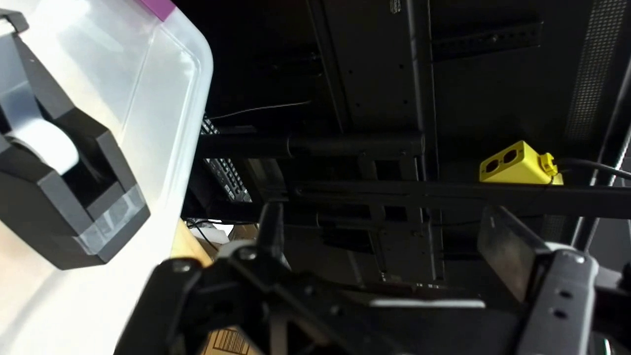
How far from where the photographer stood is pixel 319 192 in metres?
0.896

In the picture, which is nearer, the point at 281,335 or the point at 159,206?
the point at 281,335

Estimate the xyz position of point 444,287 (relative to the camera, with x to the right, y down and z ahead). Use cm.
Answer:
(40.7, 34.8, 114.4)

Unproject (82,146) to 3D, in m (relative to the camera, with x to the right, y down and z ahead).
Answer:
(-0.151, -0.020, 0.234)

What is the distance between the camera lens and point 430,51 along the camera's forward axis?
612 millimetres

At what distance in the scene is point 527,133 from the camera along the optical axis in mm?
689

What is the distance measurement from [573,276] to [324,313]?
0.074 m

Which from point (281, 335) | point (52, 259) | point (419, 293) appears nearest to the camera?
point (281, 335)

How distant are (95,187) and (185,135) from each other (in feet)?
0.576

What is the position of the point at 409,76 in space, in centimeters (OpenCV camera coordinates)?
(16.9, -18.2, 65.1)

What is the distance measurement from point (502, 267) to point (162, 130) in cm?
34.5

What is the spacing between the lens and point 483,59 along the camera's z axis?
1.982 feet

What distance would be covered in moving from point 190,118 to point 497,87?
0.522m

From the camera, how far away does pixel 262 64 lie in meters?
0.749

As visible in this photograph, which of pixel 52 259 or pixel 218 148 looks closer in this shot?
pixel 52 259

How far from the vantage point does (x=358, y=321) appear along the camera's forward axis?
78 mm

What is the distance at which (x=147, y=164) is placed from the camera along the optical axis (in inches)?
14.36

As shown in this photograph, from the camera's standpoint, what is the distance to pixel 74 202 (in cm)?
21.9

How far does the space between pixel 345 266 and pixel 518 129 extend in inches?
29.61

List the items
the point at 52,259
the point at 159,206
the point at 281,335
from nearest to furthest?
1. the point at 281,335
2. the point at 52,259
3. the point at 159,206

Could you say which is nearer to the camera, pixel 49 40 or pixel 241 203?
pixel 49 40

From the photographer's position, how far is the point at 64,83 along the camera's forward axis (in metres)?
0.287

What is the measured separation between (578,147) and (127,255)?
0.766m
